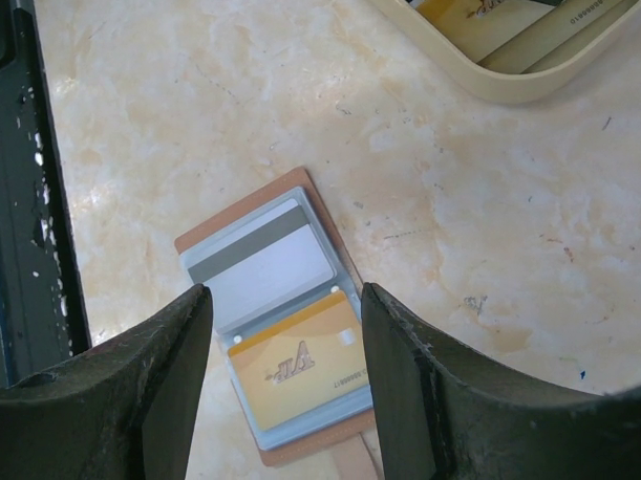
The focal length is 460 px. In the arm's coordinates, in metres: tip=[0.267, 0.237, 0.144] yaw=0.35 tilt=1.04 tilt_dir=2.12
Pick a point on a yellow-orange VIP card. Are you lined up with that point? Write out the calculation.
Yellow-orange VIP card: pixel (299, 364)
Where the gripper would land if lowered vertically: (353, 295)
Error right in the image ~ -0.032 m
Error up in the image ~ -0.041 m
Image right, in the arm's axes = (cos(yaw), sin(yaw)) = (cos(0.35), sin(0.35)) = (0.939, 0.343)
Image up, in the arm's axes = (-sin(yaw), cos(yaw)) = (-0.343, 0.939)
Move = error right * image right + error up * image up = -0.032 * (0.939, 0.343) + (-0.041) * (-0.343, 0.939) = (-0.016, -0.049) m
Target = tip + move = (0.267, 0.237) + (-0.016, -0.049) = (0.251, 0.188) m
Distance to move = sqrt((-0.016)**2 + (-0.049)**2) = 0.052 m
Lined up (within 0.02 m)? 0.052 >= 0.02, so no
